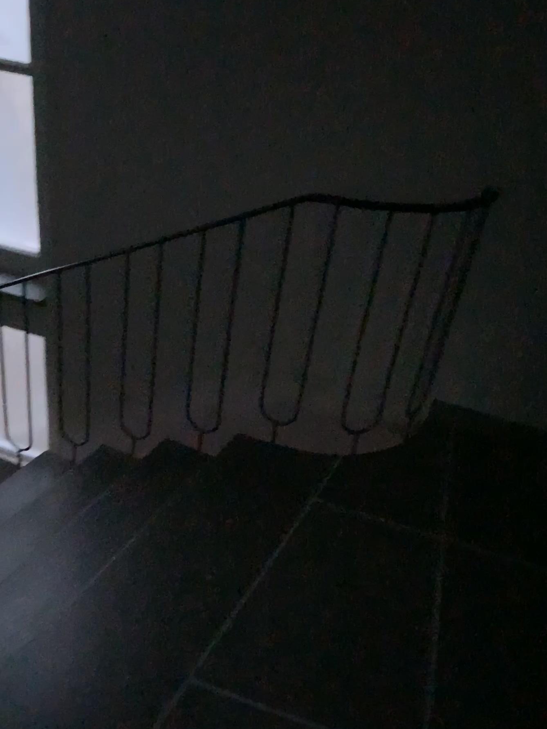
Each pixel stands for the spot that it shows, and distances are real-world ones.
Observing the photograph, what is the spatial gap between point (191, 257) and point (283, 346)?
515mm

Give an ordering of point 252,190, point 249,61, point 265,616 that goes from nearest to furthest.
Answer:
1. point 265,616
2. point 249,61
3. point 252,190

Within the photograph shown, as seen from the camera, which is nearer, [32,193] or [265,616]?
[265,616]

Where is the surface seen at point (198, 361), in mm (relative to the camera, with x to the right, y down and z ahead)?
(-332, -12, 2862)

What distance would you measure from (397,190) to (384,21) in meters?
0.53

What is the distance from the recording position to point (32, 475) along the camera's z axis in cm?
270

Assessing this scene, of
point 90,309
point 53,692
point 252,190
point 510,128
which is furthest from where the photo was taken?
point 90,309

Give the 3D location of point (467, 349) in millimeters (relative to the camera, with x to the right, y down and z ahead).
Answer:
(731, -56, 2462)

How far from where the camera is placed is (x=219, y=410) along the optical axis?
2.58m

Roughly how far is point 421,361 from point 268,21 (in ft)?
4.39

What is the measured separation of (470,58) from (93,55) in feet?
4.43

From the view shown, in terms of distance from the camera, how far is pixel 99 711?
142 centimetres

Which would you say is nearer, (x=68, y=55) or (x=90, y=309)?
(x=68, y=55)

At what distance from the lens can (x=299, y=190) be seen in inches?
93.7

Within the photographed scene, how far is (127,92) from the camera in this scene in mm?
2410

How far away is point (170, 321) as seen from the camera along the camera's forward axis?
2.76 metres

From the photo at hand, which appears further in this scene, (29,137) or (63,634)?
(29,137)

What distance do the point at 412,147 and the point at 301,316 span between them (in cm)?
73

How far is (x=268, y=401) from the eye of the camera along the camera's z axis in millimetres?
2761

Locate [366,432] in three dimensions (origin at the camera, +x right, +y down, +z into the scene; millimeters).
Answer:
(394, 288, 2775)

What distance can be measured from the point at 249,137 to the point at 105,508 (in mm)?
1402

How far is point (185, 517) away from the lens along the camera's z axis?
6.41 feet

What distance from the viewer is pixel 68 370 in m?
3.17
